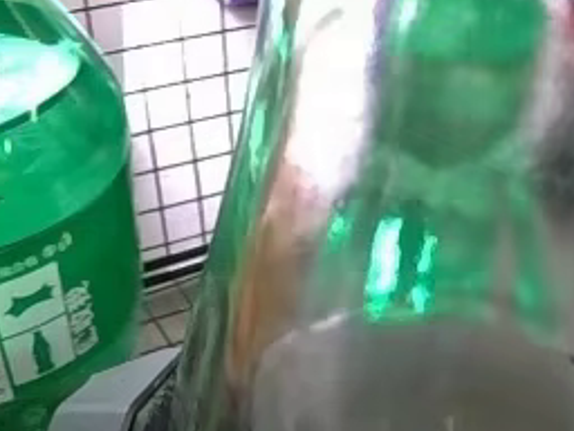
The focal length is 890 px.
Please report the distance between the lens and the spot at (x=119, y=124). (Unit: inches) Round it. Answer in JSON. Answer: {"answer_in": 6}
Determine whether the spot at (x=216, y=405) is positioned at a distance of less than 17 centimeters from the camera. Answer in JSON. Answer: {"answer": true}
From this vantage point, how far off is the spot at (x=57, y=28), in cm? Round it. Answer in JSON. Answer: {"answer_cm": 15}
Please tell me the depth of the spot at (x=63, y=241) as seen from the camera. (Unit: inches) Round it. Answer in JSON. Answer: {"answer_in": 6}
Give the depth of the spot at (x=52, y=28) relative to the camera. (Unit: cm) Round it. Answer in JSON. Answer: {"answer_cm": 15}
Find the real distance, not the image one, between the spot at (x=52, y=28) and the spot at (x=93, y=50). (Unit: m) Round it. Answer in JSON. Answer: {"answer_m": 0.01}
